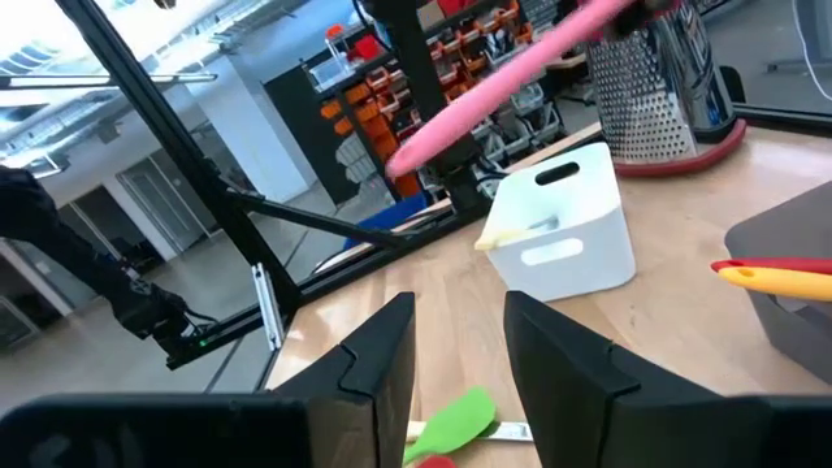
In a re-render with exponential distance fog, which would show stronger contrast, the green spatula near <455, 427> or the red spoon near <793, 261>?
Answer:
the red spoon
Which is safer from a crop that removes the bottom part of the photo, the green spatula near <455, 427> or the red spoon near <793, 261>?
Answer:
the red spoon
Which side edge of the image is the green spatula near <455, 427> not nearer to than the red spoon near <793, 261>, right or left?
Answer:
right
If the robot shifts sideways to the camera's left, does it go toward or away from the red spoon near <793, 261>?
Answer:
away from
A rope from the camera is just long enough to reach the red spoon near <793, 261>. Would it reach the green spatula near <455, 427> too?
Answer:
no
